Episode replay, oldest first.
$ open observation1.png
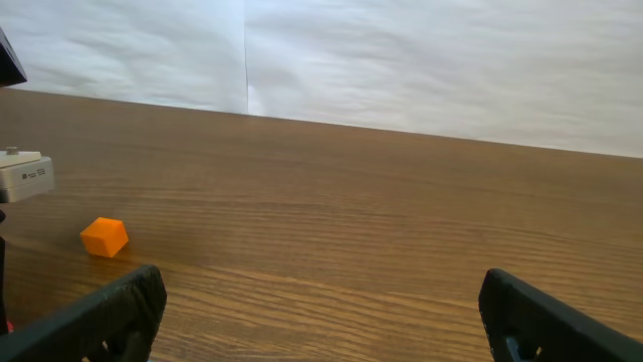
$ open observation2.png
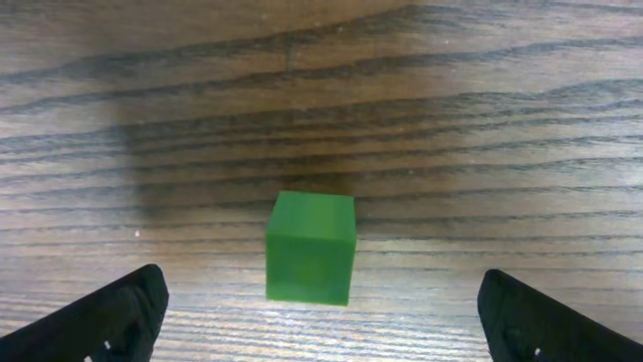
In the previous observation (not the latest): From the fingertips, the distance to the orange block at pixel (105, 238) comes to 12 inches.
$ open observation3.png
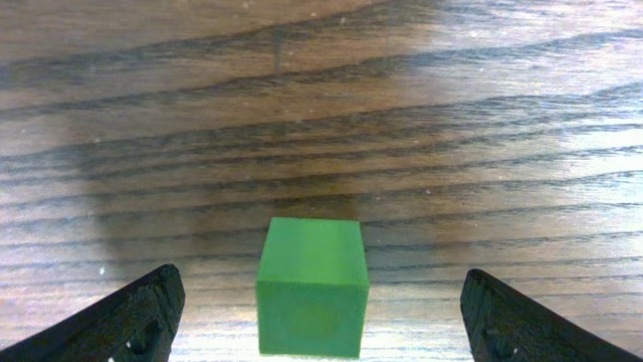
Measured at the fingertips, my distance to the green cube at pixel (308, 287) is 1 inch.
